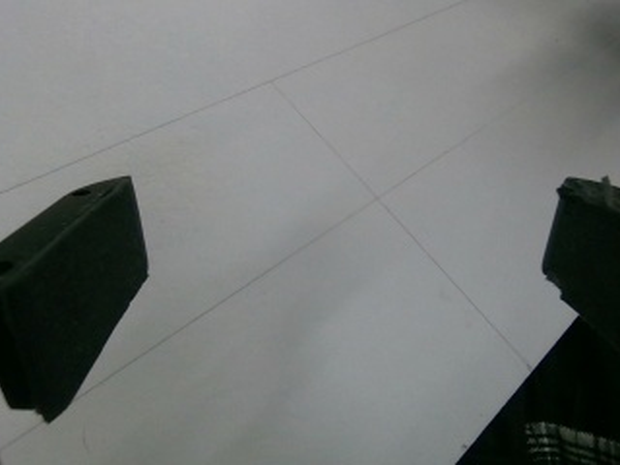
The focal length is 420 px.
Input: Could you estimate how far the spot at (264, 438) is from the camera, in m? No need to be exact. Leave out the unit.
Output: 0.16
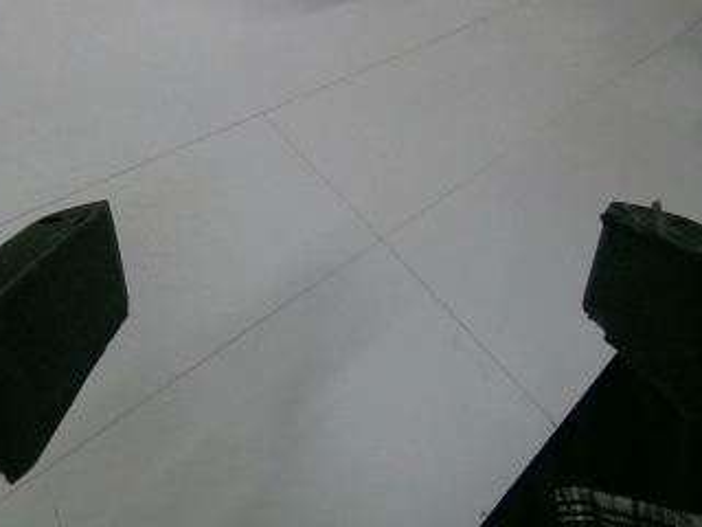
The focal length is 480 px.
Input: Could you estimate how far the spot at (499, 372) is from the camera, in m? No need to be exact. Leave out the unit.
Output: 0.21
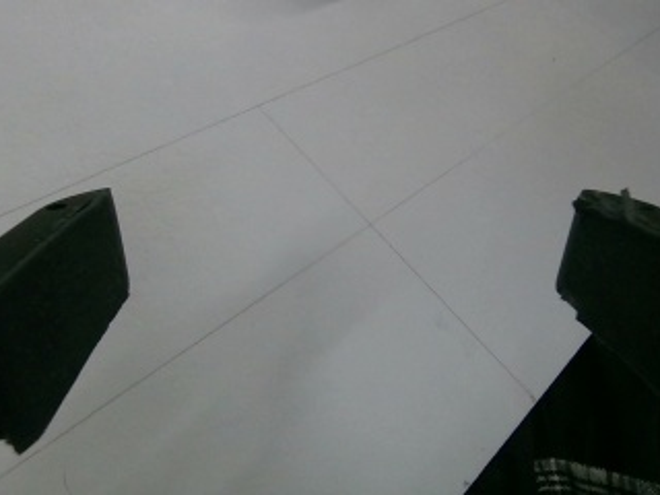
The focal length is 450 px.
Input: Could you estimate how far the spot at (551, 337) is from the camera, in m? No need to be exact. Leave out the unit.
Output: 0.22
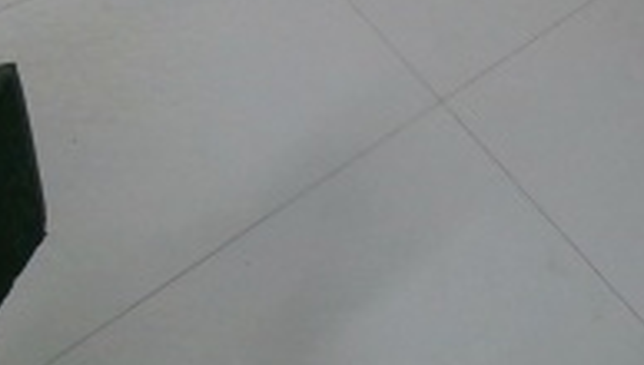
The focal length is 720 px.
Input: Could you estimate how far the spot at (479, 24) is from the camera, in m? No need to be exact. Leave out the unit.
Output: 0.23
